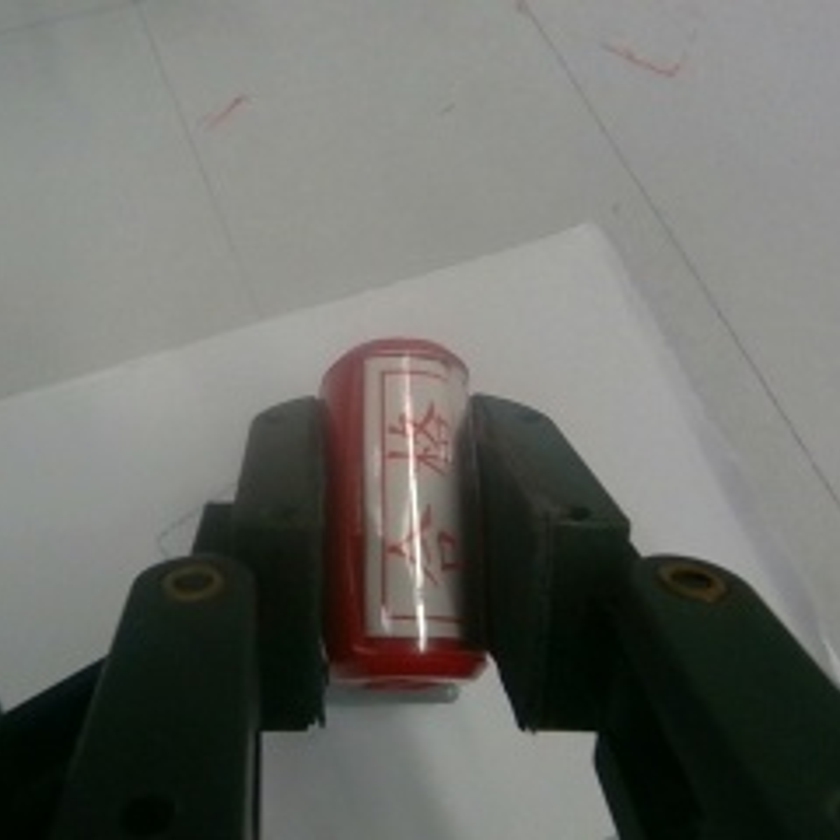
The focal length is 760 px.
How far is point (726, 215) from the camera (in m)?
0.17
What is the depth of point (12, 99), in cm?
17.2
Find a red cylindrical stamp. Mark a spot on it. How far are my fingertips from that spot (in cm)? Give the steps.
Where the fingertips would meet: at (388, 463), depth ≈ 11.2 cm
Red cylindrical stamp: at (397, 551), depth ≈ 8.8 cm
Forward = object depth - fingertip depth = 8.8 - 11.2 = -2.4 cm
Right of the fingertips ≈ -0.1 cm
Down from the fingertips ≈ 0.9 cm
Total distance = √(forward² + right² + down²) = √((-2.4)² + (-0.1)² + 0.9²) = 2.6 cm
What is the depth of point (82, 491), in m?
0.14
